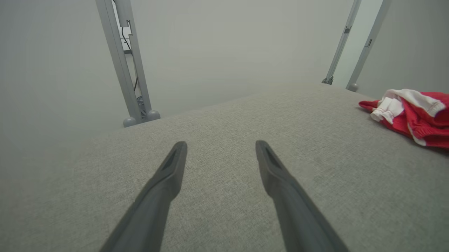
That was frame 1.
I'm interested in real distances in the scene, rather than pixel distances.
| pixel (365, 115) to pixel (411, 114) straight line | 7.1 cm |
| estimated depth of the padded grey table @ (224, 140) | 24.8 cm |
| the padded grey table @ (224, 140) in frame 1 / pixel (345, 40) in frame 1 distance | 105.0 cm |
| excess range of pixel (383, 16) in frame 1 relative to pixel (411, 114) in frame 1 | 52.3 cm |
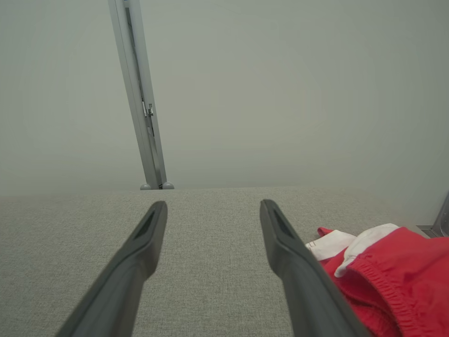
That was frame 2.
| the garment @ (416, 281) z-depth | 19.3 cm |
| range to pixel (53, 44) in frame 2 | 61.4 cm |
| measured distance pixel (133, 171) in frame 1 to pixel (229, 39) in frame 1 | 55.0 cm |
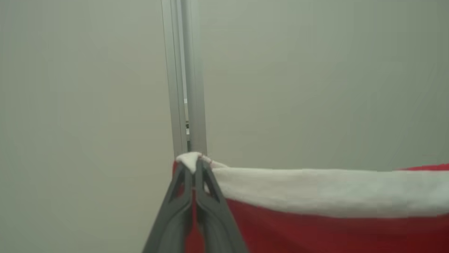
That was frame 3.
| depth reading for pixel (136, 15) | 43.3 cm |
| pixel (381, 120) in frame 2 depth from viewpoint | 68.9 cm |
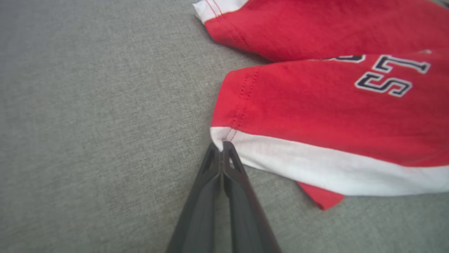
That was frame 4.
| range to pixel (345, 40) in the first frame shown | 89.4 cm |
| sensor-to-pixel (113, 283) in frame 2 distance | 6.0 cm |
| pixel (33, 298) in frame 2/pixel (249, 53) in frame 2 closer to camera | pixel (33, 298) in frame 2 |
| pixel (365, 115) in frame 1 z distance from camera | 33.7 cm |
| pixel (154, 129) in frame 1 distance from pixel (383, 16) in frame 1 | 118.7 cm |
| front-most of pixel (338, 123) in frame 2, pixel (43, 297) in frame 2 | pixel (43, 297) in frame 2 |
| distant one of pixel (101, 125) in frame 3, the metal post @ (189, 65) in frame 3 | the metal post @ (189, 65) in frame 3 |
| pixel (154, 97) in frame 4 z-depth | 11.1 cm |
